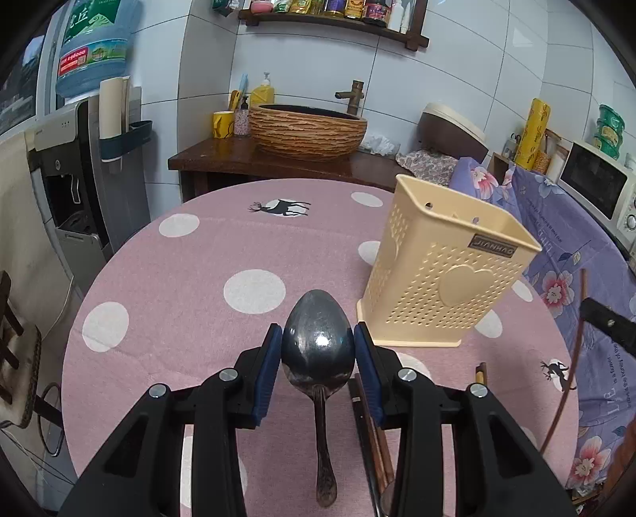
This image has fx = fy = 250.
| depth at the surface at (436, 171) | 74.3 centimeters. |
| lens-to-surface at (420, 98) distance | 79.5 centimeters. |
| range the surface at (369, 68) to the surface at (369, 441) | 112.7 centimeters. |
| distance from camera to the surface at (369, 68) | 73.7 centimeters. |
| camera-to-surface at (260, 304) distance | 25.7 centimeters. |
